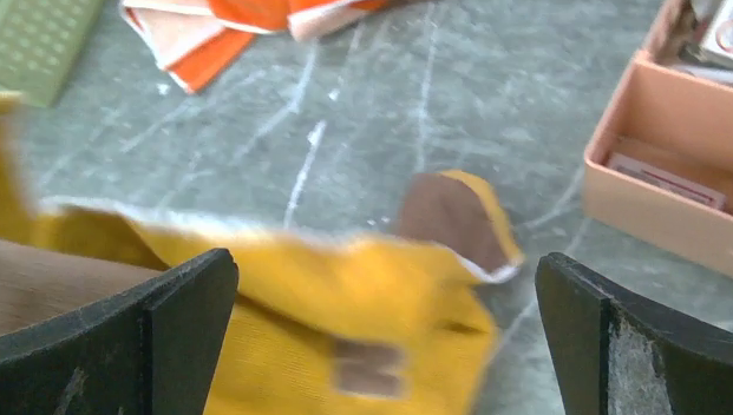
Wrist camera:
i need the depth for the point at 453,60

39.3 cm

how much further back is the point at 383,78 compared to the point at 128,348

31.4 cm

Which is closest to the camera between the point at 696,295 and the point at 344,0?

the point at 696,295

am i right that the point at 679,104 is further from camera than the point at 270,112
Reply YES or NO.

NO

